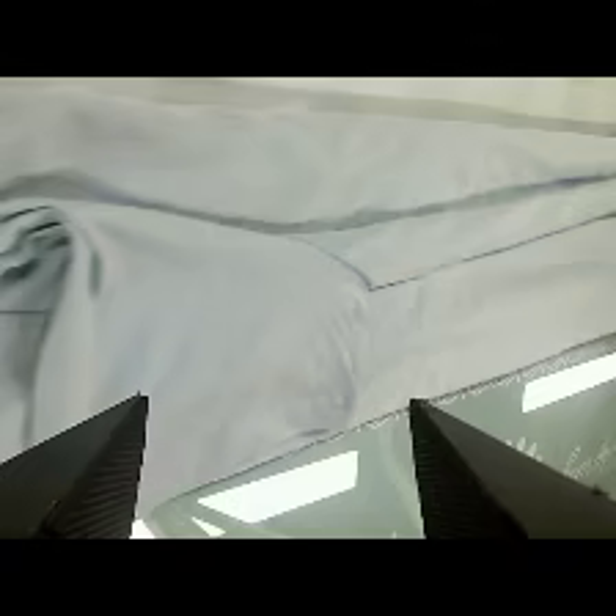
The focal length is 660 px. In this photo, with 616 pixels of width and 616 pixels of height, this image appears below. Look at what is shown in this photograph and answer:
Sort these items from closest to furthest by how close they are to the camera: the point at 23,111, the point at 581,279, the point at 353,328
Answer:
1. the point at 23,111
2. the point at 353,328
3. the point at 581,279

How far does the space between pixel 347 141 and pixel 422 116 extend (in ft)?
0.19

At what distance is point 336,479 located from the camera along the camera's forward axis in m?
0.39

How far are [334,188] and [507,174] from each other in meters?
0.15

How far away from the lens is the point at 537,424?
529 millimetres

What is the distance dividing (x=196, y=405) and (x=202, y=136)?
12.2 centimetres

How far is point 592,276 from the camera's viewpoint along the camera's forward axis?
0.53 m

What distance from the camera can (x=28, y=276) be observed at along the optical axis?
24.6 centimetres

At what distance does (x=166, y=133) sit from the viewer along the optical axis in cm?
26.7

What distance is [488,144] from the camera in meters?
0.40

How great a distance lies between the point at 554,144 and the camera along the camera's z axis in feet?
1.47

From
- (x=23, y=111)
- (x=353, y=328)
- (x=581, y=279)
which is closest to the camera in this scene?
(x=23, y=111)

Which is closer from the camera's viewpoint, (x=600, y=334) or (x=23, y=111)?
(x=23, y=111)

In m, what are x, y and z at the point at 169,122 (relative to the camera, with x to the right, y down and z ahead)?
(-0.048, -0.079, 0.267)

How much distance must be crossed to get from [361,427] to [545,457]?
242 mm

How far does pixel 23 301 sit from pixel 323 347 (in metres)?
0.16

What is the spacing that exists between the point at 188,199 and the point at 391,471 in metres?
0.23

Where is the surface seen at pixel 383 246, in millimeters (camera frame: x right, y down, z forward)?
(53, -40, 365)

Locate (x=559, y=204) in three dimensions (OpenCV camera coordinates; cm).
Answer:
(19.4, -8.1, 47.0)

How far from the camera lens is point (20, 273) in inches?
9.61

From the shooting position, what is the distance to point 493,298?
446 mm

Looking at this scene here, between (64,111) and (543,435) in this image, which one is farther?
(543,435)

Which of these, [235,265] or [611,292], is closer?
[235,265]
